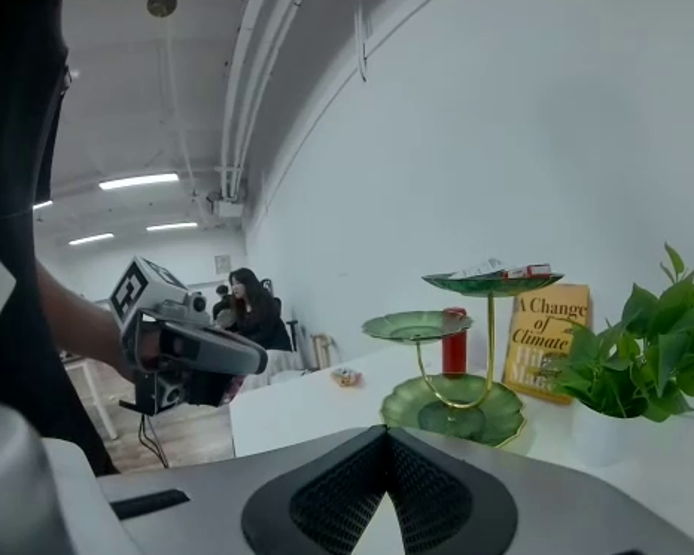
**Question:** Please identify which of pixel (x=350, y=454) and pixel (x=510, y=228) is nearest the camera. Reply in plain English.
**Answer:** Closer: pixel (x=350, y=454)

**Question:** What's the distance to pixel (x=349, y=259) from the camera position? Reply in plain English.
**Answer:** 1.17 metres or so.

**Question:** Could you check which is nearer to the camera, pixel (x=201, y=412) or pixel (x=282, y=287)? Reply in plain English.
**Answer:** Pixel (x=201, y=412) is closer to the camera.

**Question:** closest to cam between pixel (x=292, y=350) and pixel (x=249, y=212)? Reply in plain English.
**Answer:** Pixel (x=292, y=350) is in front.

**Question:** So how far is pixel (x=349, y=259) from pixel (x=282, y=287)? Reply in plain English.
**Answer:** It's about 1.60 metres.

